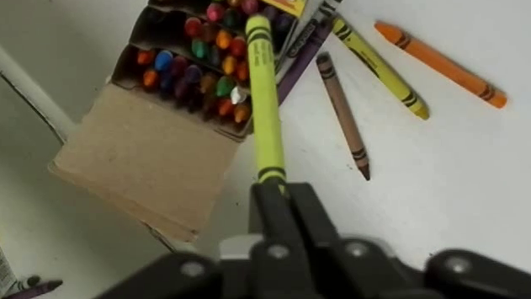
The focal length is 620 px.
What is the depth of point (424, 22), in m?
0.374
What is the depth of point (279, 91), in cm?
40.6
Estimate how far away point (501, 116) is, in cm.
38.4
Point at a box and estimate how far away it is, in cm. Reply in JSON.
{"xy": [146, 154], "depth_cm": 28.4}
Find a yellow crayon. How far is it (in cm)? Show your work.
Position in the image: (343, 30)
Edge pixels: (333, 21), (428, 117)
Apparent span = √((428 - 333)² + (117 - 21)²) = 135 px
Real span ≈ 8.6 cm
Depth = focal length × real span / apparent span = 620 × 8.6 / 135 = 39.5 cm
